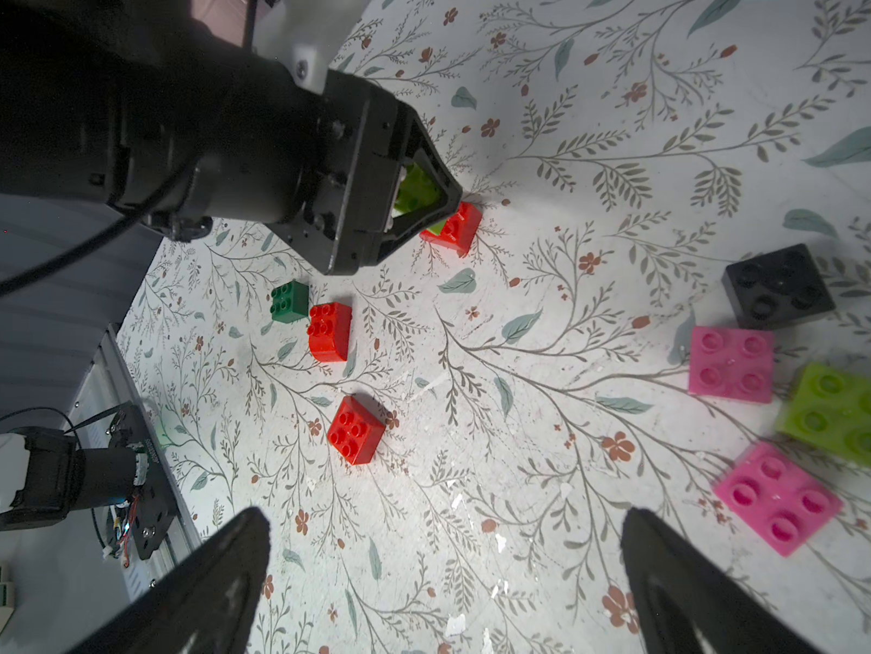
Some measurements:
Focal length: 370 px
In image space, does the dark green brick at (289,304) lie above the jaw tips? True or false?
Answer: True.
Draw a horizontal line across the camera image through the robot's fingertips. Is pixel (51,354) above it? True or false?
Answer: True.
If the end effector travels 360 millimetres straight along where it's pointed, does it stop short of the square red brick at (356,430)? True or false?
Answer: False.
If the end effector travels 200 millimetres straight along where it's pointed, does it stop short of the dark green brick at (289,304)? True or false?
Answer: True.
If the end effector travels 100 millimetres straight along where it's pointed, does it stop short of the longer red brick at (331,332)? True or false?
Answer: True.
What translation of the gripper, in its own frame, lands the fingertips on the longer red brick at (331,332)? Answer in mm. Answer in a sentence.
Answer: The hand-frame displacement from the fingertips to the longer red brick at (331,332) is 105 millimetres left, 63 millimetres down and 218 millimetres forward.
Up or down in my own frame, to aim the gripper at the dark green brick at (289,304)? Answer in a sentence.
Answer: To aim directly at the dark green brick at (289,304), the end effector must shift, in its own frame, down.
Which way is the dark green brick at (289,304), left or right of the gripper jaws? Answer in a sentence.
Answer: Relative to my fingers, the dark green brick at (289,304) is on my left.
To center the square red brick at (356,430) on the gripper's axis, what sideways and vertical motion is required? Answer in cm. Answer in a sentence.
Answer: The in-plane displacement from the gripper axis to the square red brick at (356,430) amounts to 7.2 centimetres left and 10.6 centimetres down.
